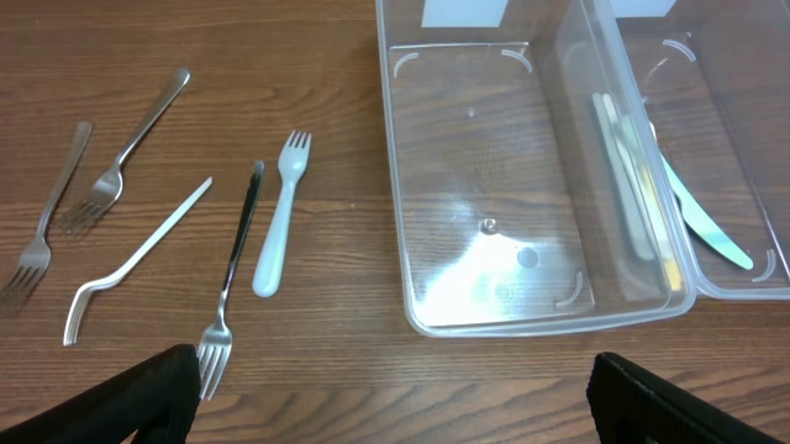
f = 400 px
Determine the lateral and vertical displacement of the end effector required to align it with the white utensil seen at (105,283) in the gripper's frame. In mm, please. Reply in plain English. Aligning the claw with the white utensil seen at (105,283) in gripper coordinates takes 236 millimeters to the left and 114 millimeters down.
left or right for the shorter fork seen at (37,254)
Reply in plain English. Relative to the gripper, the shorter fork seen at (37,254) is on the left.
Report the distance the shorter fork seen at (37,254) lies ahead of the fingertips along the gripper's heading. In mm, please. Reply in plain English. Along the tool axis, the shorter fork seen at (37,254) sits beyond the tool tip by 213 millimeters.
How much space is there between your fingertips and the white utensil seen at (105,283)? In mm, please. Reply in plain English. Measured from the fingertips, the white utensil seen at (105,283) is 328 millimeters away.
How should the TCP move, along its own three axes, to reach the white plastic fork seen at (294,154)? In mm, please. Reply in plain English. The TCP reaches the white plastic fork seen at (294,154) after a tool-frame translation of 93 millimeters to the left, 33 millimeters down and 285 millimeters forward.
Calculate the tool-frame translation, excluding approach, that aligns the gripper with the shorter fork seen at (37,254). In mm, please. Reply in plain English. The sideways and vertical offset from the gripper's axis to the shorter fork seen at (37,254) is 298 millimeters to the left and 97 millimeters down.
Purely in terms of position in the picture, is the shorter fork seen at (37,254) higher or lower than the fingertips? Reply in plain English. In the picture, the shorter fork seen at (37,254) appears higher than the fingertips.
